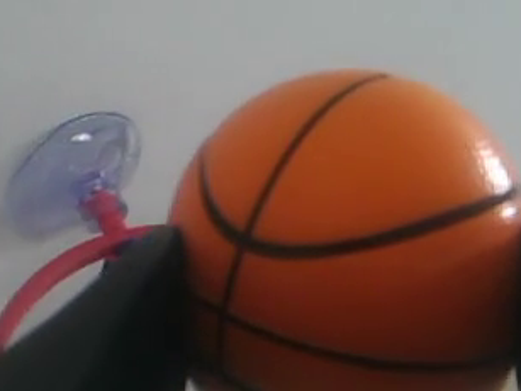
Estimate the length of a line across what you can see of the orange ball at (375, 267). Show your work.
True size ~ 4.5 cm
Edges: (192, 295), (519, 246)
Size in pixels = sqrt((519 - 192)**2 + (295 - 246)**2) = 331 px
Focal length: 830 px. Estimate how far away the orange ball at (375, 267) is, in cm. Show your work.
Depth = focal length * true size / size in pixels = 830 * 4.5 / 331 = 11.3 cm
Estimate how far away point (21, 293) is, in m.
0.201
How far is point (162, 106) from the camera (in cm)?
23.5
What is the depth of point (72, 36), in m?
0.199
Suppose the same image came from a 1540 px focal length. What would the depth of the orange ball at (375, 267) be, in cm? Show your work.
Depth = focal length * true size / size in pixels = 1540 * 4.5 / 331 = 20.9 cm
